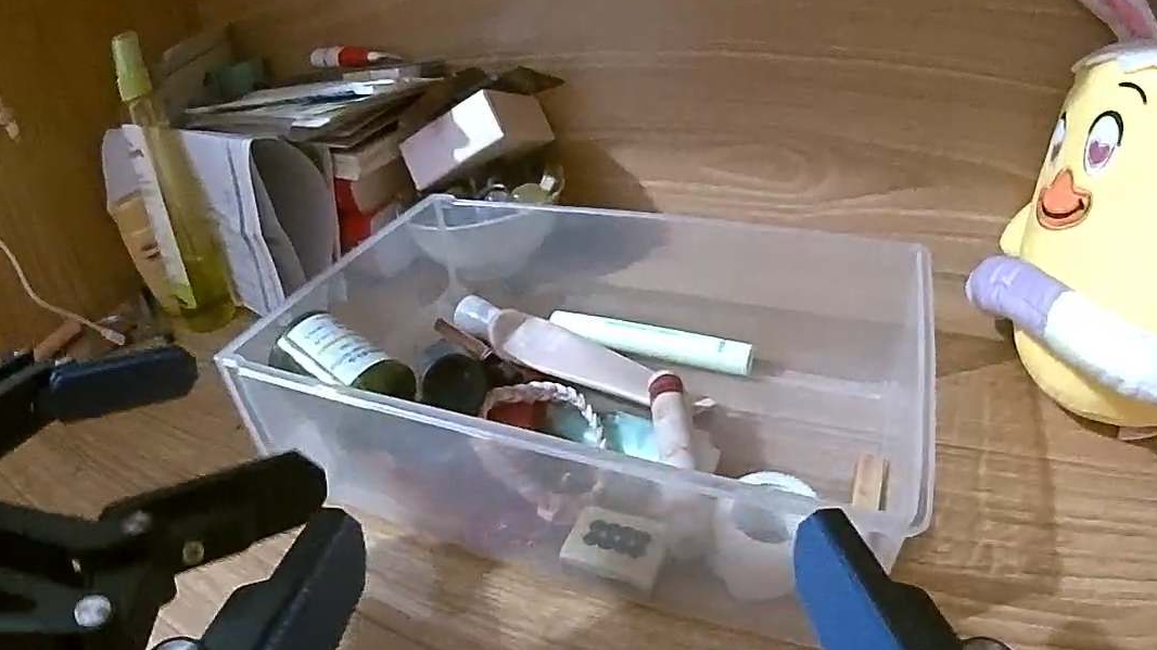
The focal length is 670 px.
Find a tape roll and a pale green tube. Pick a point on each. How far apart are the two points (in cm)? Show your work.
Tape roll: pixel (762, 535), depth ≈ 17.4 cm
Pale green tube: pixel (653, 340), depth ≈ 33.0 cm
Offset across the image ≈ 5.7 cm
Depth offset = 33.0 − 17.4 = 15.6 cm
Straight-line distance = √(offset across the image² + depth offset²) = √(5.7² + 15.6²) = 16.6 cm
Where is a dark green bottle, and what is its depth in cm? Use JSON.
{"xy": [344, 356], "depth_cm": 25.1}
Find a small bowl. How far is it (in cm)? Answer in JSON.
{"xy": [479, 245], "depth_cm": 36.4}
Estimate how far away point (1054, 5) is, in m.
0.260
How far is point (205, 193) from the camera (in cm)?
39.6
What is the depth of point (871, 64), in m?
0.332
